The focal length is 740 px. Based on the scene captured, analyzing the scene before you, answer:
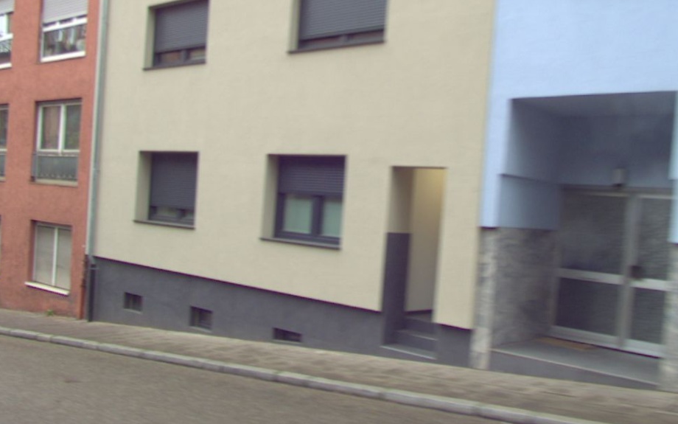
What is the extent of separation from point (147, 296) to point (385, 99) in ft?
21.3

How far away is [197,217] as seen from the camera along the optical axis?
12808 millimetres

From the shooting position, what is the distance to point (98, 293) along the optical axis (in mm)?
15038

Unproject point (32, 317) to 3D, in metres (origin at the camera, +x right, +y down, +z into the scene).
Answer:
(-7.13, 2.40, 17.05)

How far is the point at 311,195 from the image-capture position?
37.2 ft

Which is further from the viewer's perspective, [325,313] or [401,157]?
[325,313]

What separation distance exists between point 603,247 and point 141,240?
27.5ft

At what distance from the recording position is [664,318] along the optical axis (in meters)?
9.19

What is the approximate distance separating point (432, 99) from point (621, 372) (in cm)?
396

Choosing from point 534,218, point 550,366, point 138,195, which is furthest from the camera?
point 138,195

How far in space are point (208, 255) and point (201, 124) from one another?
222 cm

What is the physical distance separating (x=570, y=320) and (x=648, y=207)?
180 cm

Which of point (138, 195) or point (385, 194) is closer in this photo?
point (385, 194)

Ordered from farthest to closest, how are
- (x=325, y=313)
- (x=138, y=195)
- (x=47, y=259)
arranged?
(x=47, y=259) > (x=138, y=195) > (x=325, y=313)

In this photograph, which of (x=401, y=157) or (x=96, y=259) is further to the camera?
(x=96, y=259)

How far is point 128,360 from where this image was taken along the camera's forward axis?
11.2 metres

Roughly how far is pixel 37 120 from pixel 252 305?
8738 millimetres

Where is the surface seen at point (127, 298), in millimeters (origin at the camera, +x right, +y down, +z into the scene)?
(-4199, 1670, 14546)

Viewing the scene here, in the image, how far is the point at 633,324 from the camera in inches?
372

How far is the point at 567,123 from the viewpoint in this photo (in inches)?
393

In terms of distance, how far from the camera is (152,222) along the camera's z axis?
1429cm

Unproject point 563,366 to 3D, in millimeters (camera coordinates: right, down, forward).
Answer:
(2562, 1718, 8333)

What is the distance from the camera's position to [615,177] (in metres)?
9.52
